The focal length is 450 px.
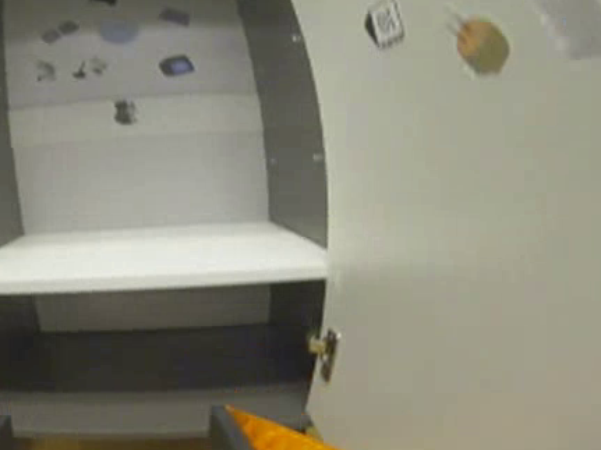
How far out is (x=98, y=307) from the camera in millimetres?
625

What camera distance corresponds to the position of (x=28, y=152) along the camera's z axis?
0.568 meters

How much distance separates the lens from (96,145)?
0.601 m

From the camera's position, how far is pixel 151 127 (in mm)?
623

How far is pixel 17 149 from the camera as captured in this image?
55.9 centimetres

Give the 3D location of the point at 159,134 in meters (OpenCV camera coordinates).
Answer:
(-0.199, -0.155, 0.627)

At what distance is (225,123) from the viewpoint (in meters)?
0.654

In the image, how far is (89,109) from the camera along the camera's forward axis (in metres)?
0.589

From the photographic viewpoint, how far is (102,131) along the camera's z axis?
23.65 inches
